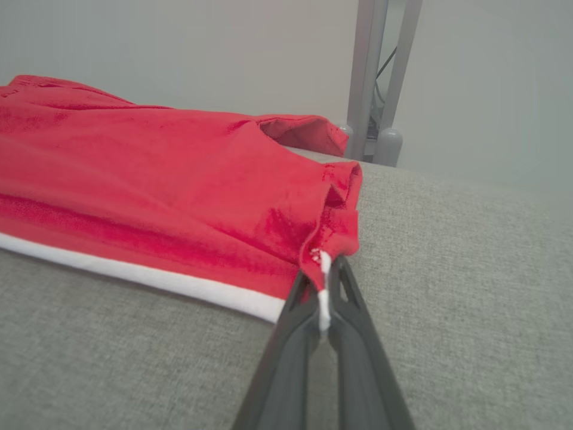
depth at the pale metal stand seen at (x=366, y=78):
382 mm
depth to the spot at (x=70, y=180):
167 mm
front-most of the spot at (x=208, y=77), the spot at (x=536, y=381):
the spot at (x=536, y=381)
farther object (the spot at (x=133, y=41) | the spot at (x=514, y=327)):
the spot at (x=133, y=41)
